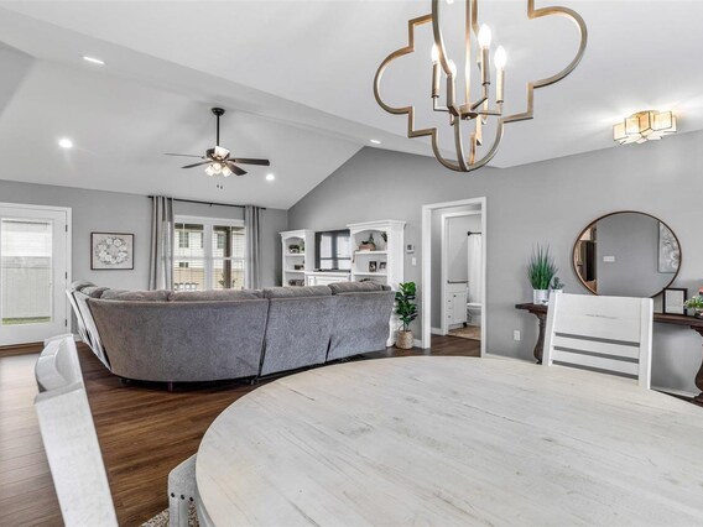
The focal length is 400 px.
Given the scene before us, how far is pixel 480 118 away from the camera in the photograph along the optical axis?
151 cm

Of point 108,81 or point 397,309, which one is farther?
point 397,309

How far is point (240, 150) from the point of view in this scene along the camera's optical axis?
6.05 metres

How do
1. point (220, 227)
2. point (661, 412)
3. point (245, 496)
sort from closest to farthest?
point (245, 496) < point (661, 412) < point (220, 227)

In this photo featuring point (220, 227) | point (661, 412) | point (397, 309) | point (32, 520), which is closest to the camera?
point (661, 412)

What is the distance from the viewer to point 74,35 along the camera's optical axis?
2.17 metres

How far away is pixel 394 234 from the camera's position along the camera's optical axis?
5.98 m

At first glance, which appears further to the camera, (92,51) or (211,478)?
(92,51)

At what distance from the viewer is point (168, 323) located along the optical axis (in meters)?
3.54

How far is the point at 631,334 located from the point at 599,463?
102 cm

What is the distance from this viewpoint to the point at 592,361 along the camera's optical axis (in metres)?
1.65

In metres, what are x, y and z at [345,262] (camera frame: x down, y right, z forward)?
(-0.01, -0.10, 7.04)

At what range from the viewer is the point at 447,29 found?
7.14 ft

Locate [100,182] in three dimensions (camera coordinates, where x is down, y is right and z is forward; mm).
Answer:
(-1238, -3824, 6173)

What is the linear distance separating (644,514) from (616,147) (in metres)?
4.15

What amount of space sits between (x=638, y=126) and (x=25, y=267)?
24.3 ft

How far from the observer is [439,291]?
668 centimetres

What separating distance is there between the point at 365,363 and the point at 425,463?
82 centimetres

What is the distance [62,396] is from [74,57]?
2.95 m

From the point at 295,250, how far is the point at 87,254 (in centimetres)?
351

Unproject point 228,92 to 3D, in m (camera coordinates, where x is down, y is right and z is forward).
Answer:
(-1.23, -0.89, 2.90)

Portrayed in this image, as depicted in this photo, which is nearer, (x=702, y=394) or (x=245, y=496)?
(x=245, y=496)

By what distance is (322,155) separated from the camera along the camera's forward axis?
678 centimetres
